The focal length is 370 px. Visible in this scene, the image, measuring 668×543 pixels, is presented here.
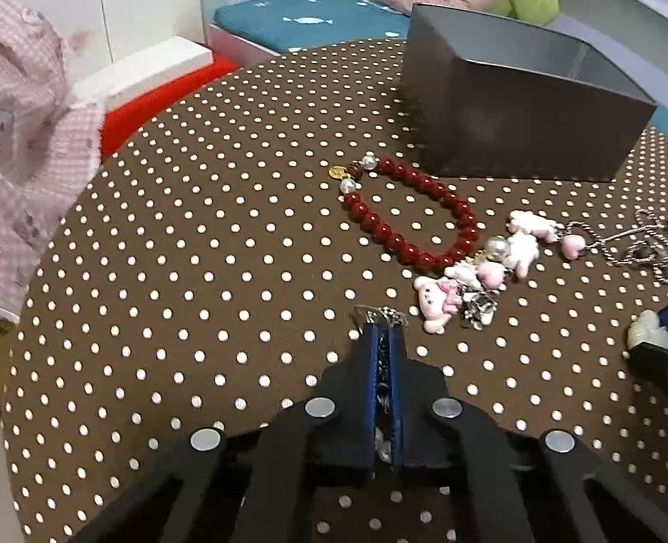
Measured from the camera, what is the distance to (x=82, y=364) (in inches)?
4.72

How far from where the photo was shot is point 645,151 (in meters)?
0.220

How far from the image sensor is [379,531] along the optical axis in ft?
0.307

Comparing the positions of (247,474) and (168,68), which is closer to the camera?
(247,474)

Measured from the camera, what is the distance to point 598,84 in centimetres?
18.1

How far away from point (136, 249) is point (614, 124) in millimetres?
261

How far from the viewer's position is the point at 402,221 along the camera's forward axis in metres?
0.164

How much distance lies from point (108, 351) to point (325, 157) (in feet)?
0.468

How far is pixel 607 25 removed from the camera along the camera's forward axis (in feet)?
3.051

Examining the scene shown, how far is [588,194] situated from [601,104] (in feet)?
0.206

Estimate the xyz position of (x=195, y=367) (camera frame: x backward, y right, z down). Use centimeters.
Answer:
(-12.4, -5.1, 3.5)

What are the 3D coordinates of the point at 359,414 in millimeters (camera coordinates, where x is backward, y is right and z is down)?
(-78, 5, 33)

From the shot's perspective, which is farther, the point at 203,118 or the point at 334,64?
the point at 334,64

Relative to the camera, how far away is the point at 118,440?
0.345 feet

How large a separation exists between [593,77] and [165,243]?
29.1cm

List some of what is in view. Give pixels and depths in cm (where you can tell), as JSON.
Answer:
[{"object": "thin silver chain", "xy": [389, 316]}, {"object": "pink charm bracelet", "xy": [477, 274]}, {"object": "red bead bracelet", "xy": [411, 215]}, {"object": "dotted tablecloth", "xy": [203, 280], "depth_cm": 14.5}]

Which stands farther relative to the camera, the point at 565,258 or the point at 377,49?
the point at 377,49

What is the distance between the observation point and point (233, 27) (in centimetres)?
101.1
